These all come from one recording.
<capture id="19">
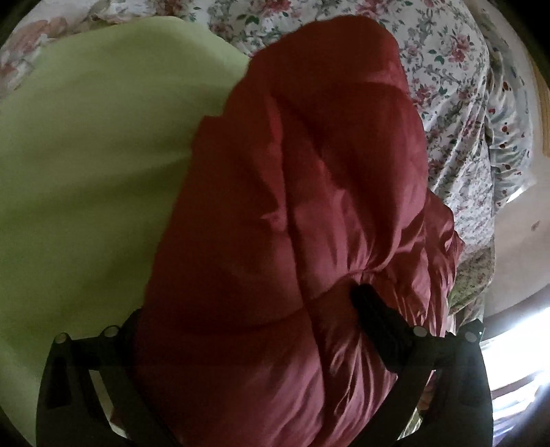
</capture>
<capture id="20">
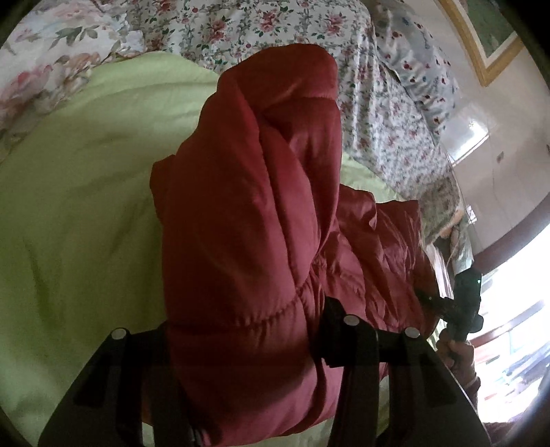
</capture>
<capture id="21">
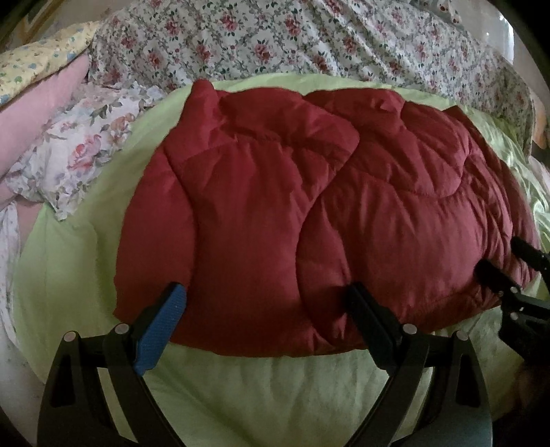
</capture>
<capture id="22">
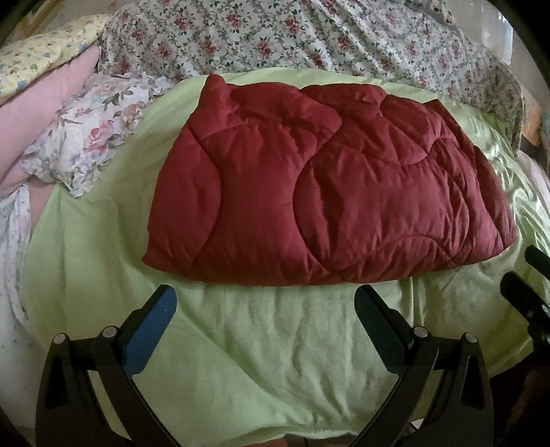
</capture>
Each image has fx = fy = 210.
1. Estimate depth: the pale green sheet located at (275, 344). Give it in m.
0.189 metres
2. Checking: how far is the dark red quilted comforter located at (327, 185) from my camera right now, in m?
0.168 metres
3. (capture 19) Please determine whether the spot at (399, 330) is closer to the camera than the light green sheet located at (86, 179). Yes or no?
Yes
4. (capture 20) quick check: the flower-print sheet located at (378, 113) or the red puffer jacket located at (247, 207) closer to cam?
The red puffer jacket
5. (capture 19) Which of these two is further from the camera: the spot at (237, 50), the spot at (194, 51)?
The spot at (237, 50)
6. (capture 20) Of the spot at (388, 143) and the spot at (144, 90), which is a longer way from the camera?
The spot at (388, 143)
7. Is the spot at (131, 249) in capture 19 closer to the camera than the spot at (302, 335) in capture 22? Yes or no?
Yes
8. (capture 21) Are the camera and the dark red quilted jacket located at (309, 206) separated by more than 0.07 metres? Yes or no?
Yes
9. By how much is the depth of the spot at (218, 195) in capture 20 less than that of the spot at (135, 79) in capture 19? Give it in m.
0.041 metres
